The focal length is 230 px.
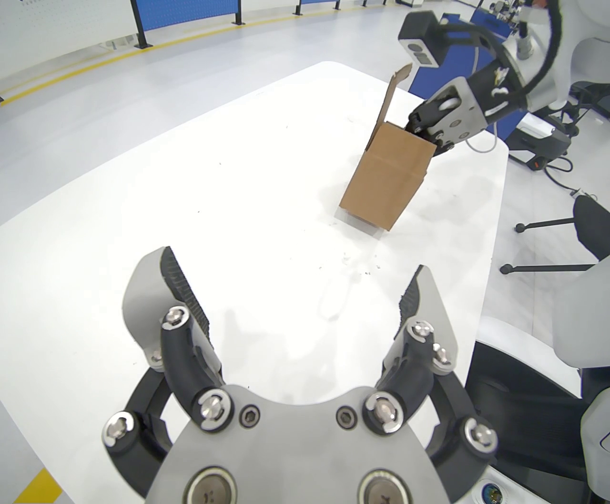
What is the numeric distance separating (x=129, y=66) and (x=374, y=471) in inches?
114.94

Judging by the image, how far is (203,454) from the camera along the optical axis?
5.5 cm

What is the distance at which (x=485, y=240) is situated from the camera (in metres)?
0.381

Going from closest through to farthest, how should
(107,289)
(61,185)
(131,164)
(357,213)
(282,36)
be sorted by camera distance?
(107,289) → (357,213) → (131,164) → (61,185) → (282,36)

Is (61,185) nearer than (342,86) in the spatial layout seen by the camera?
No

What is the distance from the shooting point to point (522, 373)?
24.06 inches

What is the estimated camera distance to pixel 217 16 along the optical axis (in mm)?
2645

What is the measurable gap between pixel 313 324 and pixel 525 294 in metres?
1.532

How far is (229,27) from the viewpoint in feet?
8.602

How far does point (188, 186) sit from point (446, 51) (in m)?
0.390

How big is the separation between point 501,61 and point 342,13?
5.577 meters

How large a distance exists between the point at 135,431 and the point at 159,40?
11.371 ft

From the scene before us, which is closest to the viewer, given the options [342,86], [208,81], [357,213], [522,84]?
[522,84]

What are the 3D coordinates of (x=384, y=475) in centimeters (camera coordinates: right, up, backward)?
(2.1, -5.3, -5.2)

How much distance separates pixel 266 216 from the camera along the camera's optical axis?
0.338 meters

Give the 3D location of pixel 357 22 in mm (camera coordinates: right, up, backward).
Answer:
(1027, 3980, -3600)

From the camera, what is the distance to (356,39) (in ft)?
10.013

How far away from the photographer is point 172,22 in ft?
7.160

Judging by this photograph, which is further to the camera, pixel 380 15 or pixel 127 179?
pixel 380 15

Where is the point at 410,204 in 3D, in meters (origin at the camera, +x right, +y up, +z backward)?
(0.201, 0.094, -0.399)

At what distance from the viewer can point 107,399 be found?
19.8 cm

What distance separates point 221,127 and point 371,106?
0.388 meters

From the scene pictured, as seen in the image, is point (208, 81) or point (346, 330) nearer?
point (346, 330)
